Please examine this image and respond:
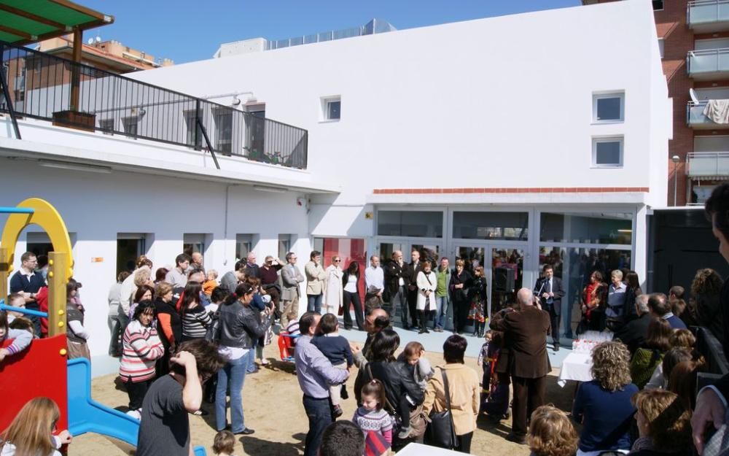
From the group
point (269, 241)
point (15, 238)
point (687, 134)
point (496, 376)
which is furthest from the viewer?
point (687, 134)

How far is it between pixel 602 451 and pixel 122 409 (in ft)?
18.7

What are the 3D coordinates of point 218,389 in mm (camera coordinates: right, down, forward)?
(-1699, 1882, 6262)

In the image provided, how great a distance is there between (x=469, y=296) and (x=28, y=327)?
30.3 feet

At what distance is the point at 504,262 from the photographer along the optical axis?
12609 millimetres

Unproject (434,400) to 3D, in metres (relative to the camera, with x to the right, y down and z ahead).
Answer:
(0.64, 1.59, 4.97)

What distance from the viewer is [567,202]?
449 inches

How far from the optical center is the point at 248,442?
20.1 feet

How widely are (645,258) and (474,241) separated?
12.0 ft

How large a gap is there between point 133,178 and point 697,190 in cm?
2766

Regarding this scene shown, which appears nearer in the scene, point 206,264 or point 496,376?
point 496,376

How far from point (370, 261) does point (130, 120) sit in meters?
6.32

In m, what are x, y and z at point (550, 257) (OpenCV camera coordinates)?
(4.14, 0.67, 12.02)

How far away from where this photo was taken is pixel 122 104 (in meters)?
13.2

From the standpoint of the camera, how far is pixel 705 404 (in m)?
2.10

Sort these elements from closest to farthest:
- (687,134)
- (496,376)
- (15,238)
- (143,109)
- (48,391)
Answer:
(48,391) < (15,238) < (496,376) < (143,109) < (687,134)

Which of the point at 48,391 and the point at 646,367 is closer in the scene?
the point at 48,391

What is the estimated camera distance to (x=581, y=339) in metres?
7.91

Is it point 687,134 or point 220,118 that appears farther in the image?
point 687,134

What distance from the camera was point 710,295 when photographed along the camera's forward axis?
628 cm

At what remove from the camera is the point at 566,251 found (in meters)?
11.9

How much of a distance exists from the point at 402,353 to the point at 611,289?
6438 millimetres

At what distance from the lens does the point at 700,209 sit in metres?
11.7
